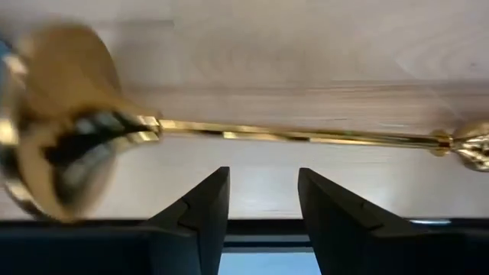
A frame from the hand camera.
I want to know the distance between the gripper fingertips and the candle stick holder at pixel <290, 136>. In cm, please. 3 cm
